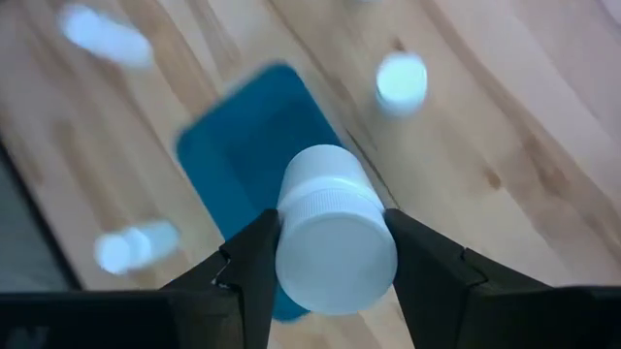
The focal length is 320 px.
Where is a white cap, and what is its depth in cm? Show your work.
Location: (402, 71)
Edges: (376, 84), (427, 84)
Span in the image = 427 - 376 = 51 px
True span: about 3.5 cm
Distance from the camera = focal length * true span / span in the image = 320 * 3.5 / 51 = 22.0 cm
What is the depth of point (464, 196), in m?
0.28
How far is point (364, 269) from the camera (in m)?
0.09
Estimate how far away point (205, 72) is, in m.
0.34
